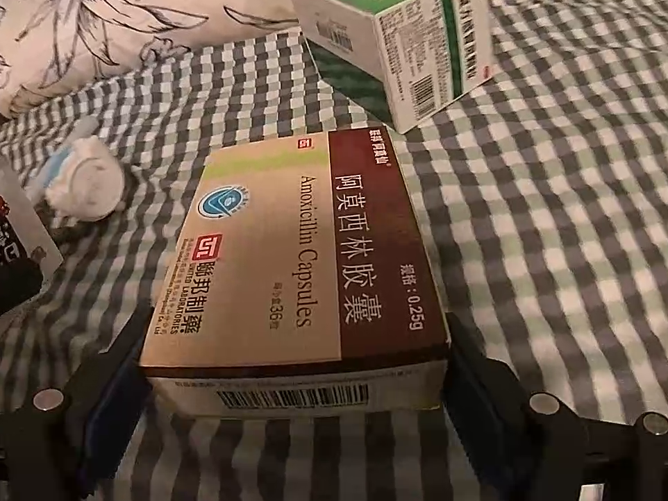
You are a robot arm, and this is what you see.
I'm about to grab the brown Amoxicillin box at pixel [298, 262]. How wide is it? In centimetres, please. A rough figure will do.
7 centimetres wide.
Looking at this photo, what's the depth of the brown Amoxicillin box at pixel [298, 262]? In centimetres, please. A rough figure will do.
11 centimetres, roughly.
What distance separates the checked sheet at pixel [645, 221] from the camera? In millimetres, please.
That's 146 millimetres.
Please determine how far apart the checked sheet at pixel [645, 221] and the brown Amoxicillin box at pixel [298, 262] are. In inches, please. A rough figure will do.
It comes to 6 inches.
